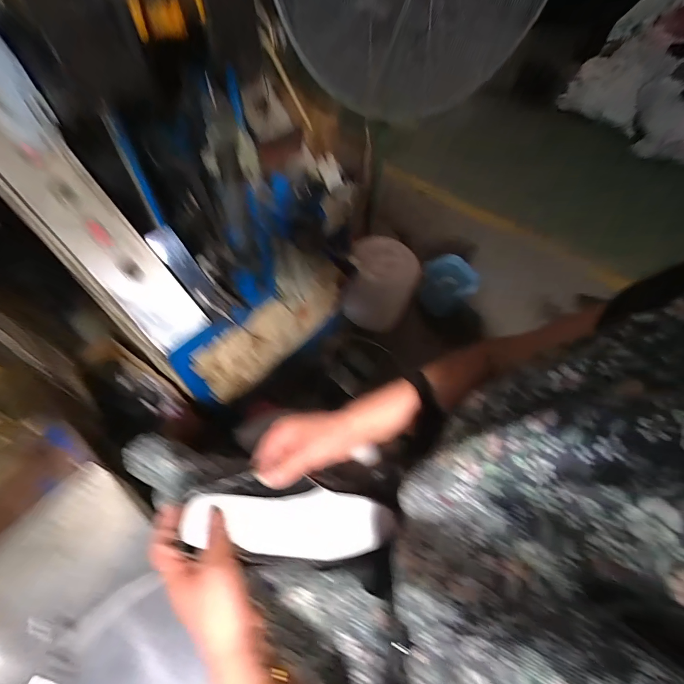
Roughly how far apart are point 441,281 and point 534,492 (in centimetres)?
146.8

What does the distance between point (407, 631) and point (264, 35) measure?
969 millimetres

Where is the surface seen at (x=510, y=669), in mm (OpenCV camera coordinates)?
(88, 172, 176)

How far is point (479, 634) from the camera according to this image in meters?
0.20

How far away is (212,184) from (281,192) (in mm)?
348

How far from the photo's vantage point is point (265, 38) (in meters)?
0.69

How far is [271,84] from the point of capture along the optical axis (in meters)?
0.85

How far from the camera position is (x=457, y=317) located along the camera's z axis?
5.188 feet

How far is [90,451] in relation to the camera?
568 mm

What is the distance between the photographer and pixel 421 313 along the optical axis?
5.147 feet

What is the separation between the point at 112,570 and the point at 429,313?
4.630 ft

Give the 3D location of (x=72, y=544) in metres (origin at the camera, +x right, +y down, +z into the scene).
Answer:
(-0.350, 0.263, 0.436)

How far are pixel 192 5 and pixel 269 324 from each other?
26.03 inches

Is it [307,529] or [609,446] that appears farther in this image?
[307,529]

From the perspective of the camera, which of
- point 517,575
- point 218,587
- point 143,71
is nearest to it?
point 517,575

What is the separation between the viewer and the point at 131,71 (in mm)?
534

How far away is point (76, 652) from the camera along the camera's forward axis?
0.39 m

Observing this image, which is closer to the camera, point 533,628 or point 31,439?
point 533,628

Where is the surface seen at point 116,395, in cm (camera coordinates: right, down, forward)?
(-60.7, 14.5, 90.4)

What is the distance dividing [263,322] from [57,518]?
1.958 ft

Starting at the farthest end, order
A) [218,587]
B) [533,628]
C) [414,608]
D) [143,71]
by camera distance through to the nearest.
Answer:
[143,71], [218,587], [414,608], [533,628]

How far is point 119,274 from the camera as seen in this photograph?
0.71m

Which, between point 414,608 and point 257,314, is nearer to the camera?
point 414,608
